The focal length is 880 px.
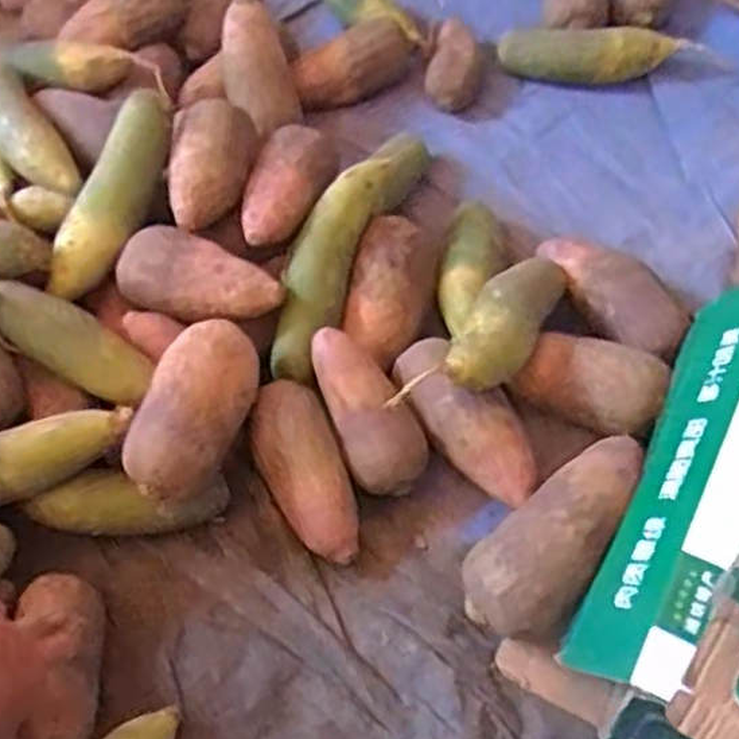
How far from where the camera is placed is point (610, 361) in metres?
0.721

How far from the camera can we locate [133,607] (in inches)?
28.63

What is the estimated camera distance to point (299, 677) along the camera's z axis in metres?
0.687

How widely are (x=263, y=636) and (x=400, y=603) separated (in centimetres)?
11.4

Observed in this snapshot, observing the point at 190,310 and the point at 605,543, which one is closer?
the point at 605,543

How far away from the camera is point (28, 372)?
0.747m

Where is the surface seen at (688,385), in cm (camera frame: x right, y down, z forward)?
(25.2, 1.3, 69.3)

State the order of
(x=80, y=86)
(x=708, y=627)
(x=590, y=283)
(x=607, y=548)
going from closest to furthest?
(x=708, y=627) < (x=607, y=548) < (x=590, y=283) < (x=80, y=86)

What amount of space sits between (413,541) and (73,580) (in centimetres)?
27.1

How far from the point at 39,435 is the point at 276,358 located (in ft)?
0.671

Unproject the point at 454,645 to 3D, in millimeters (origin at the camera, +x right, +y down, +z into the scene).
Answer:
(67, 217, 692)

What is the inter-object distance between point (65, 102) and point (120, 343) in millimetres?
275

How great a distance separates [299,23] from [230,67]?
210mm

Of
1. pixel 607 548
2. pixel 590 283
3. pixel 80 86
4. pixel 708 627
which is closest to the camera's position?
pixel 708 627

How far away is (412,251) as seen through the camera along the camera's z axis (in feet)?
2.680

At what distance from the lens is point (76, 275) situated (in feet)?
2.586

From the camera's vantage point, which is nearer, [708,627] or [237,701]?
[708,627]

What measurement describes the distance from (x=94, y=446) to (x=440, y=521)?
290 millimetres

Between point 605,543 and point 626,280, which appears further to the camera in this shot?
point 626,280

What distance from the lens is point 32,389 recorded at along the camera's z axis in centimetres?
74.8

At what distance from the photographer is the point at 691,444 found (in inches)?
25.54

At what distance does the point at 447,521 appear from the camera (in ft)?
2.459

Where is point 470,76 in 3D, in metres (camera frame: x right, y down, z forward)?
(0.111, -0.322, 0.971)
